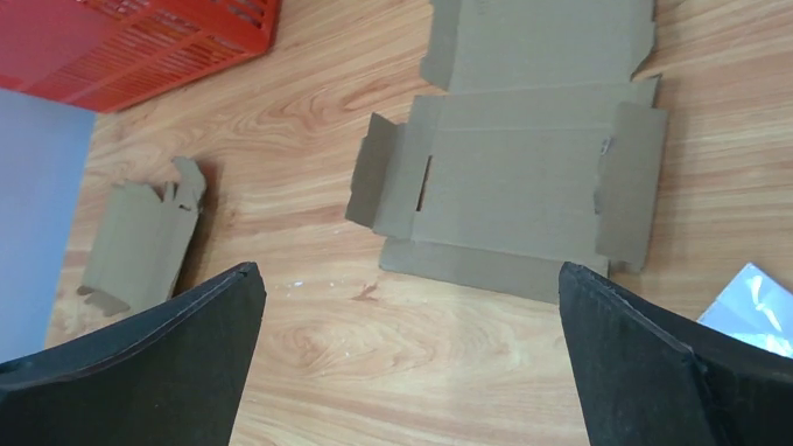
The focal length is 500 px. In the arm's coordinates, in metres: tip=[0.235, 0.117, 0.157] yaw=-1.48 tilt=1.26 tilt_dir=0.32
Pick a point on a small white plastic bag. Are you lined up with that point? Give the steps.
Small white plastic bag: at (756, 312)
Spot straight below the gripper: (568, 323)
Gap right in the picture ≈ 0.084 m
Gap up in the picture ≈ -0.002 m
Picture right, in the arm's axes = (cos(yaw), sin(yaw)) = (cos(-1.48), sin(-1.48)) = (0.091, -0.996)
Picture up, in the arm's axes = (-sin(yaw), cos(yaw)) = (0.996, 0.091)
Move = gap right × picture right + gap up × picture up = 0.084 × (0.091, -0.996) + (-0.002) × (0.996, 0.091) = (0.006, -0.084) m
New position = tip + move = (0.235, 0.117) + (0.006, -0.084) = (0.241, 0.033) m
Distance to move = √(0.006² + (-0.084)²) = 0.084 m
Lined up (within 0.02 m)? 0.084 ≥ 0.02, so no
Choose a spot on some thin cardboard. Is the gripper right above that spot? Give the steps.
Thin cardboard: at (547, 23)
Spot straight below the gripper: (568, 323)
Gap right in the picture ≈ 0.010 m (measured parallel to the ground, though from here the point appears left of the landing spot)
Gap up in the picture ≈ 0.179 m
Picture right, in the arm's axes = (cos(yaw), sin(yaw)) = (cos(-1.48), sin(-1.48)) = (0.091, -0.996)
Picture up, in the arm's axes = (-sin(yaw), cos(yaw)) = (0.996, 0.091)
Move = gap right × picture right + gap up × picture up = 0.010 × (0.091, -0.996) + 0.179 × (0.996, 0.091) = (0.179, 0.006) m
New position = tip + move = (0.235, 0.117) + (0.179, 0.006) = (0.414, 0.123) m
Distance to move = √(0.179² + 0.006²) = 0.179 m
Lined up (within 0.02 m)? 0.179 ≥ 0.02, so no
